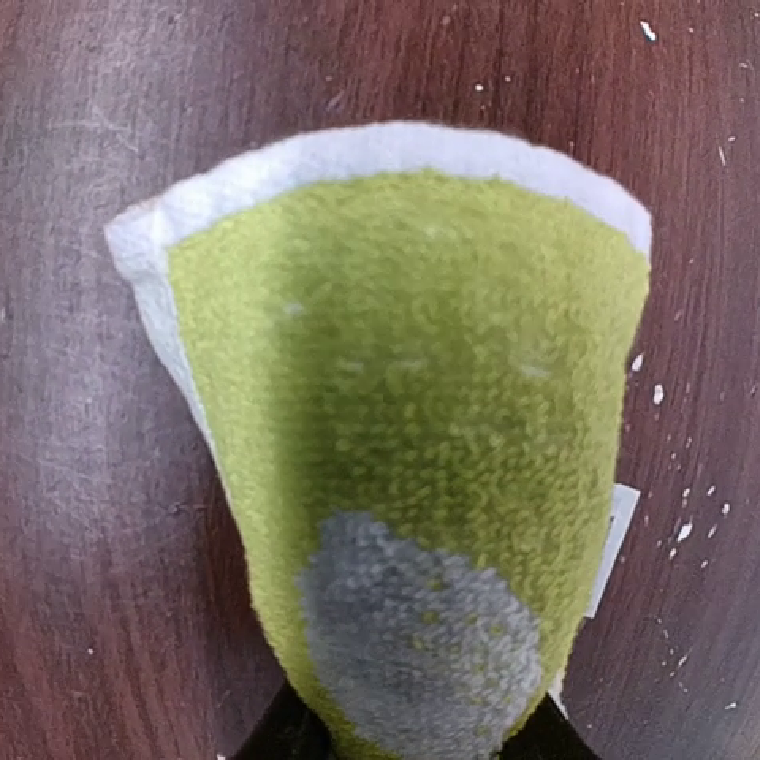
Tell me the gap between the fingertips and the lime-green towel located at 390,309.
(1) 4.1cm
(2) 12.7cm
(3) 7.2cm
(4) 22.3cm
3
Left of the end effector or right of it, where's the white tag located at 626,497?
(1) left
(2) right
2
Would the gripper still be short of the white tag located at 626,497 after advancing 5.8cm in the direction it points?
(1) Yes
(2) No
2
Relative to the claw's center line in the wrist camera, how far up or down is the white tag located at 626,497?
Up: 1.7cm.
